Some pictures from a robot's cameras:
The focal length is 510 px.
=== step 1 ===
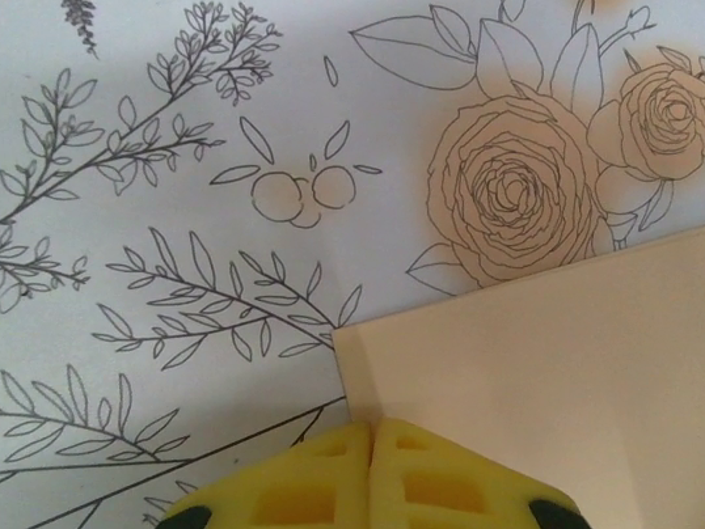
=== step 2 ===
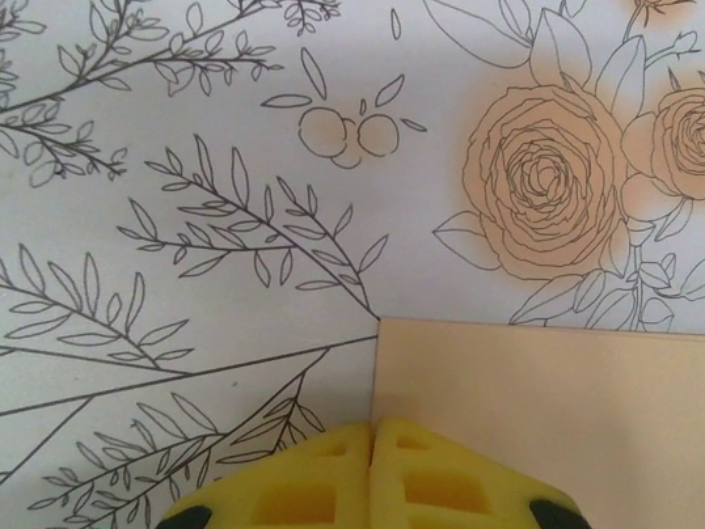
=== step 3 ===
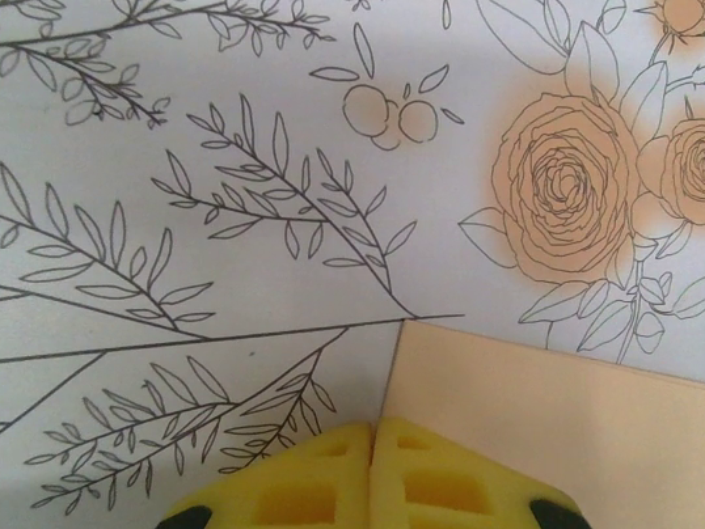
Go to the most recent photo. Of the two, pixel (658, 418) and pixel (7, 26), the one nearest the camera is pixel (7, 26).
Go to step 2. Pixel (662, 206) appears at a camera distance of 11cm.
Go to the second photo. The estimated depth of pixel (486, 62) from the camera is 10cm.
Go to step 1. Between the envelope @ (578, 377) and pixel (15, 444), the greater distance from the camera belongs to the envelope @ (578, 377).
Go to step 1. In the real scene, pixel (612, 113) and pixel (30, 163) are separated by 11cm, point to point.
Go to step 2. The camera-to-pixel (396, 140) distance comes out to 10cm.
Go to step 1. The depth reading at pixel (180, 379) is 9cm.
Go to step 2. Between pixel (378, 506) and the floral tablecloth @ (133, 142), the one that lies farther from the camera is the floral tablecloth @ (133, 142).
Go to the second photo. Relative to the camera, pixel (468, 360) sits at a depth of 10cm.
